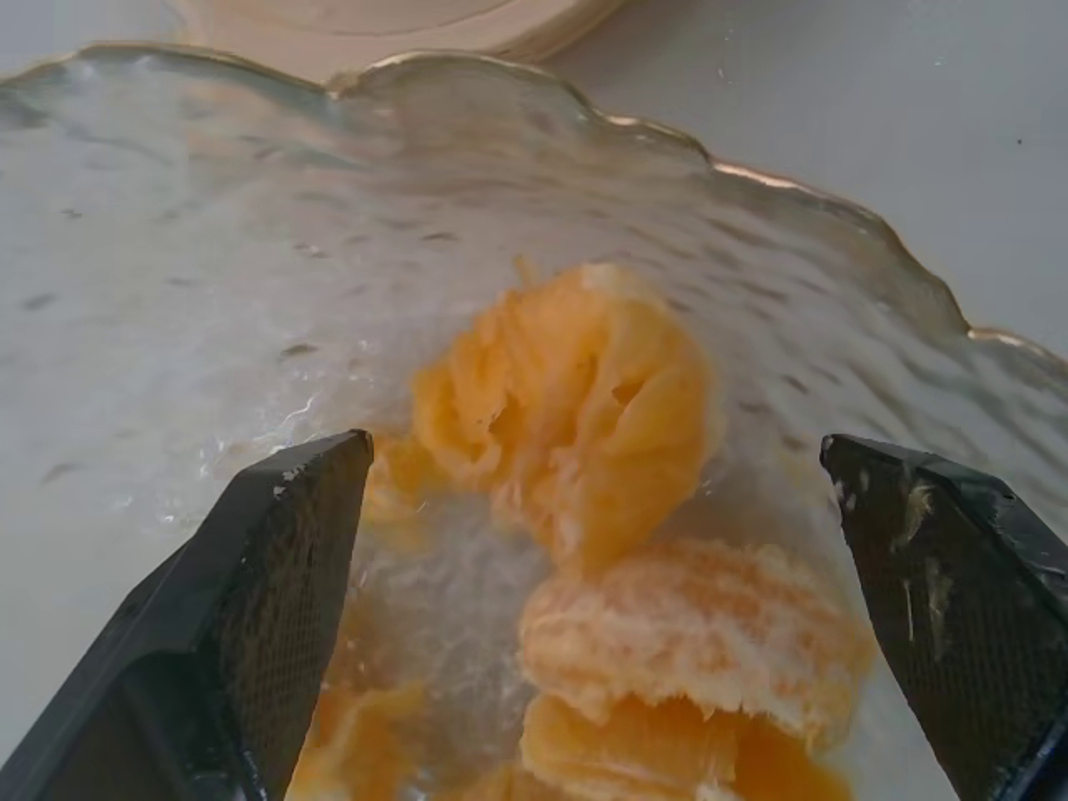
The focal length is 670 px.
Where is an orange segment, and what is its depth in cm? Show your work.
Position in the image: (564, 408)
Edge pixels: (482, 314), (671, 509)
Size in the image = sqrt((671 - 482)^2 + (509 - 314)^2) = 272 px
Real size: about 4.8 cm
Distance from the camera = focal length * real size / size in the image = 670 * 4.8 / 272 = 11.8 cm
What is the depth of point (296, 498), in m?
0.074
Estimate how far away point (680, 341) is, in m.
0.101
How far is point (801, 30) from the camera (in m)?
0.127
